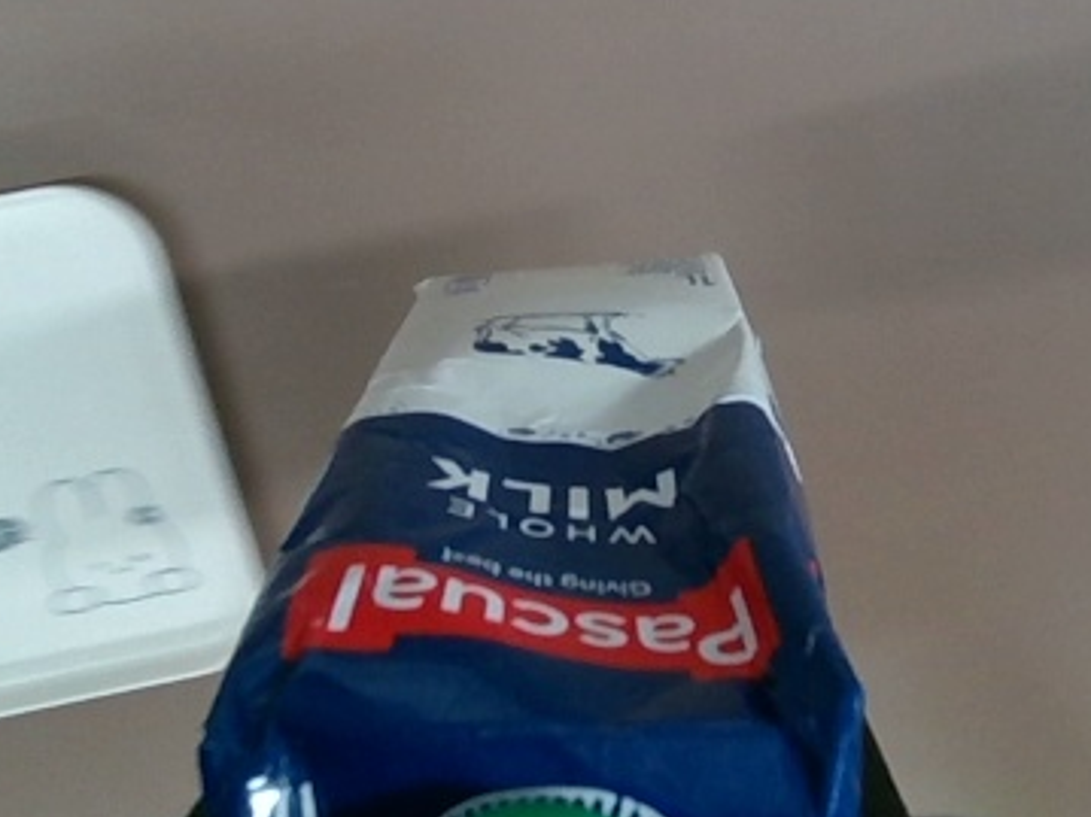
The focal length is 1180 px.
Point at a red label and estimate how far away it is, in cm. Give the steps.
Position in the image: (366, 596)
Edges: (290, 610), (770, 610)
Size in the image = 770 - 290 = 480 px
Physical size ≈ 5.1 cm
Distance from the camera = focal length · physical size / size in the image = 1180 · 5.1 / 480 = 12.5 cm
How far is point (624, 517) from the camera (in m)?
0.151
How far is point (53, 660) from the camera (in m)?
0.509
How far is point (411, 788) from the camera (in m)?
0.104
